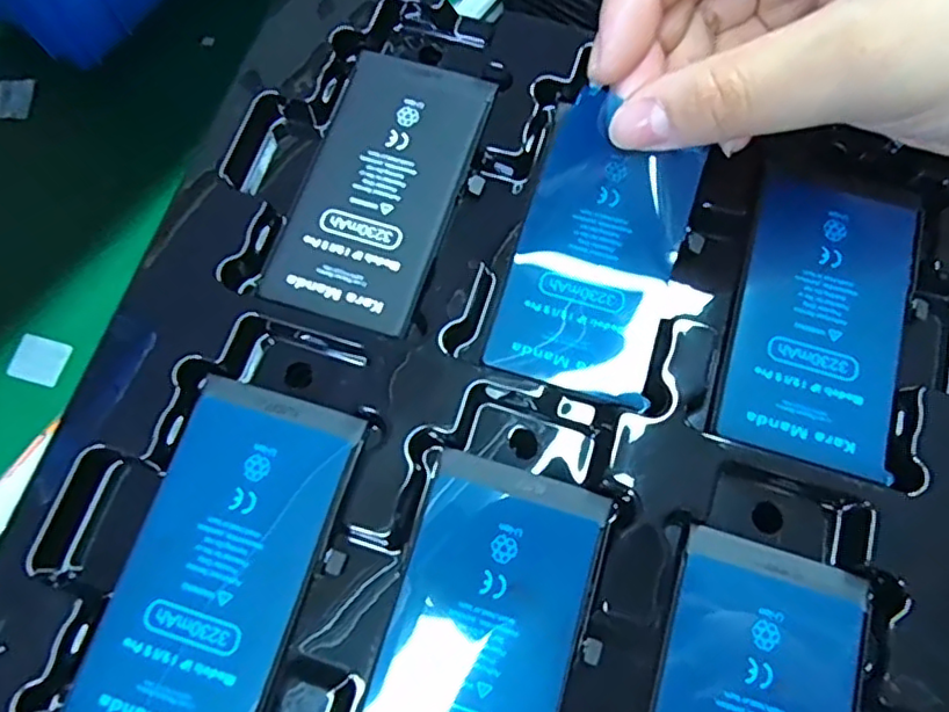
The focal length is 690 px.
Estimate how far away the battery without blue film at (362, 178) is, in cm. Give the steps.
Opposite edges: (425, 65), (327, 317)
Real span ≈ 7.7 cm
Span in the image = sqrt((425 - 327)^2 + (317 - 65)^2) = 270 px
Depth = focal length * real span / span in the image = 690 * 7.7 / 270 = 19.7 cm
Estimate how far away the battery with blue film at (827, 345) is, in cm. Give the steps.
Opposite edges: (858, 193), (802, 461)
Real span ≈ 7.3 cm
Span in the image = sqrt((858 - 802)^2 + (461 - 193)^2) = 274 px
Depth = focal length * real span / span in the image = 690 * 7.3 / 274 = 18.4 cm
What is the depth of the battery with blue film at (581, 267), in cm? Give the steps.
Opposite edges: (606, 92), (517, 374)
Real span ≈ 8.3 cm
Span in the image = sqrt((606 - 517)^2 + (374 - 92)^2) = 296 px
Depth = focal length * real span / span in the image = 690 * 8.3 / 296 = 19.3 cm
